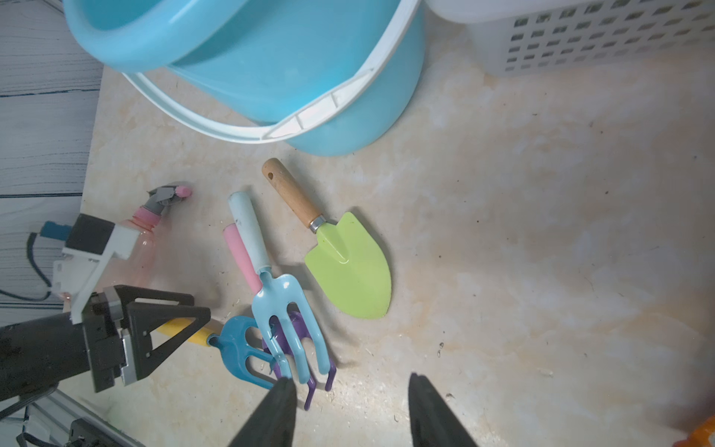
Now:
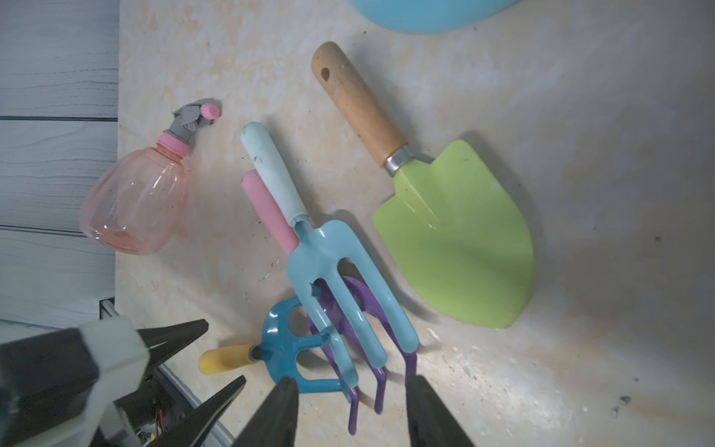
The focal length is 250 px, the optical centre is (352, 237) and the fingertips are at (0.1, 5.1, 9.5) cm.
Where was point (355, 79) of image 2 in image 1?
[289, 179]
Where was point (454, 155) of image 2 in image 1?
[346, 220]
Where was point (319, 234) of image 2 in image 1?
[277, 282]
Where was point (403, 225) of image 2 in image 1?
[324, 263]
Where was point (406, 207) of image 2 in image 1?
[325, 251]
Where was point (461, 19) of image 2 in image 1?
[345, 150]
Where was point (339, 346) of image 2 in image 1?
[285, 365]
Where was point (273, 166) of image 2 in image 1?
[249, 228]
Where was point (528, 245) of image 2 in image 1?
[387, 268]
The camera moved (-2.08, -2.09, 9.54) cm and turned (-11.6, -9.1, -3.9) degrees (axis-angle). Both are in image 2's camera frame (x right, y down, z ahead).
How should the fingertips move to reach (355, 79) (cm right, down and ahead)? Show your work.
In image 1: (289, 179)
Lens distortion: small
Without the rotation = (289, 179) rotated by (11.6, 9.1, 3.9) degrees = (333, 121)
Disparity in y = 121 - 79 = 42 px
Pixels from centre = 121 - 237 = -116 px
Depth = (focal length * move down - pixels from centre * move ahead) / disparity = (250 * (-2.09) - (-116) * 9.54) / 42 = (-522.5 - (-1106.64)) / 42 = 584.14 / 42 = 13.9 cm
Right of the camera ≈ 0.2 cm
Down from the camera ≈ -8.1 cm
Offset = (right, down, depth) - fingertips = (0.2, -8.1, 13.9) - (0.1, 5.1, 9.5) = (0.1, -13.2, 4.4) cm
Between the fingers? no
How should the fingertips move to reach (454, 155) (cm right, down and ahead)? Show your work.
In image 1: (346, 220)
Lens distortion: small
Without the rotation = (346, 220) rotated by (11.6, 9.1, 3.9) degrees = (390, 168)
Disparity in x = 390 - 454 = -64 px
Pixels from centre = 390 - 352 = 38 px
Depth = (focal length * move right - pixels from centre * move ahead) / disparity = (250 * (-2.08) - 38 * 9.54) / (-64) = (-520 - 362.52) / (-64) = -882.52 / (-64) = 13.8 cm
Right of the camera ≈ 5.7 cm
Down from the camera ≈ -4.2 cm
Offset = (right, down, depth) - fingertips = (5.7, -4.2, 13.8) - (0.1, 5.1, 9.5) = (5.6, -9.3, 4.3) cm
Between the fingers? no
